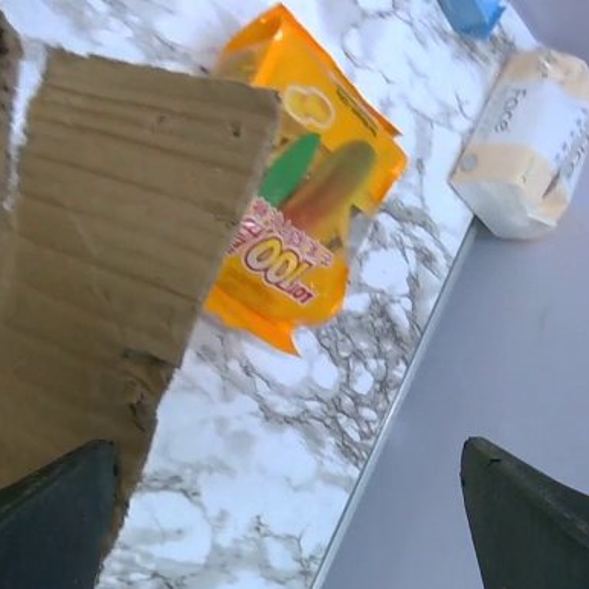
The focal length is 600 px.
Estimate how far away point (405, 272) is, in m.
0.529
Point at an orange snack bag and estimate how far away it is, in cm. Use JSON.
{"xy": [339, 159], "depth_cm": 37.0}
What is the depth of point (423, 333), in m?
0.588
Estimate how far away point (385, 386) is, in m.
0.546
